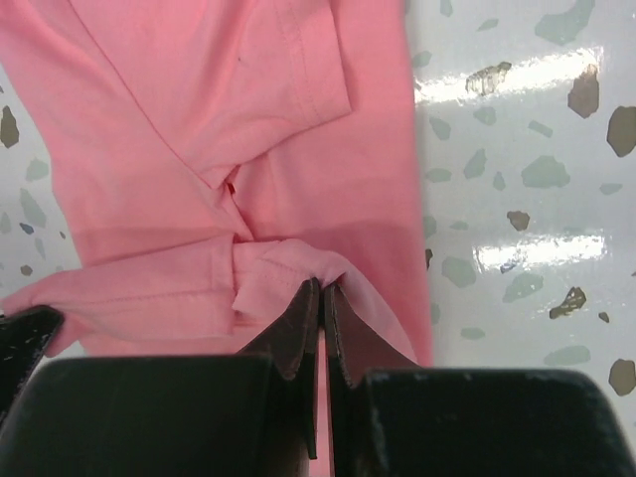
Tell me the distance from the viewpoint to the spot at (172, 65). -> In this image, the depth of the spot at (172, 65) is roughly 19.5 centimetres.
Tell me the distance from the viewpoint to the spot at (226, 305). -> In this image, the depth of the spot at (226, 305) is roughly 19.0 centimetres.
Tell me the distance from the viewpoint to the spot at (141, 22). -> In this image, the depth of the spot at (141, 22) is roughly 19.4 centimetres.
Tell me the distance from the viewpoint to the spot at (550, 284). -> In this image, the depth of the spot at (550, 284) is roughly 18.8 centimetres.
